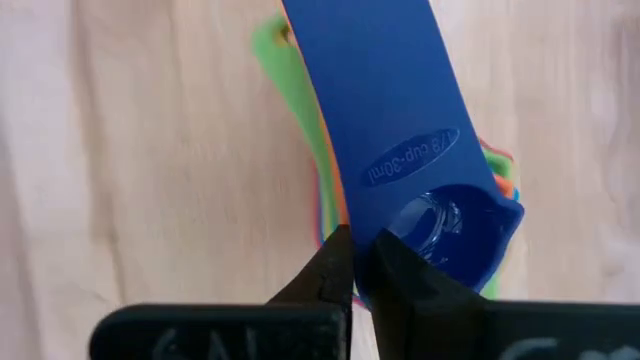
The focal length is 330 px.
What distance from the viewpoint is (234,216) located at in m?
0.184

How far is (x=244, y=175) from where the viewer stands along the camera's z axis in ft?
0.600

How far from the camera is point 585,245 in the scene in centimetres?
19.8

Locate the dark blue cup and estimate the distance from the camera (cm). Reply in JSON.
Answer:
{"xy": [440, 225], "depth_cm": 11.4}

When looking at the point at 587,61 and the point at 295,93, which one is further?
the point at 587,61

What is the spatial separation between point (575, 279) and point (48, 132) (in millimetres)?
317

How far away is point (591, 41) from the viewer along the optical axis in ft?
0.627

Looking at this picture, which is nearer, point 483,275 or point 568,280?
point 483,275

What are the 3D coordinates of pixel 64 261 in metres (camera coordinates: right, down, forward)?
(-0.143, 0.044, 0.179)

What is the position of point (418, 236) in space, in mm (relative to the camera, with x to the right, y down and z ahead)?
(34, 19, 114)

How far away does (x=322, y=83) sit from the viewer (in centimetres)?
8.5

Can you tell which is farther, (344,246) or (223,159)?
(223,159)

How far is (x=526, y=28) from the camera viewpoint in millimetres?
188

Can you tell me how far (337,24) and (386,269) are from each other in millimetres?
61

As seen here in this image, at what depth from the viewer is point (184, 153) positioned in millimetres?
180

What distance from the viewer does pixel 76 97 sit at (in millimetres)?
175

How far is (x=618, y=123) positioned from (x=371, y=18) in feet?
0.656

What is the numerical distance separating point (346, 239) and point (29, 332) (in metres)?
0.202
